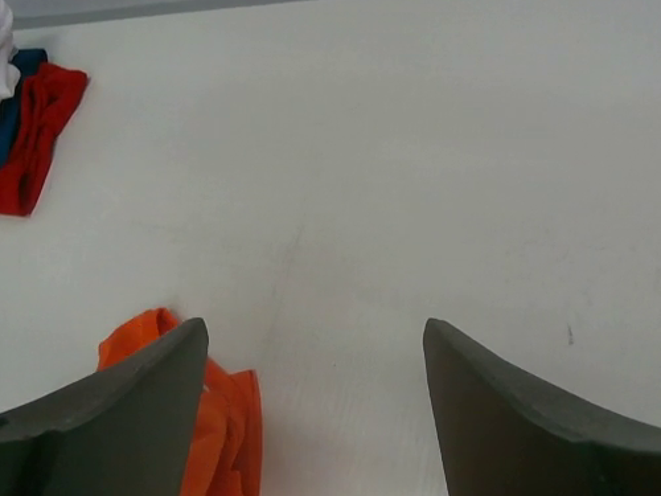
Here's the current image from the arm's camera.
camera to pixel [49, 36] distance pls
About 68.4 centimeters
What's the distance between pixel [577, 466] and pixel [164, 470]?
About 8.3 centimeters
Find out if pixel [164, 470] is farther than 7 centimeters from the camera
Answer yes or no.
Yes
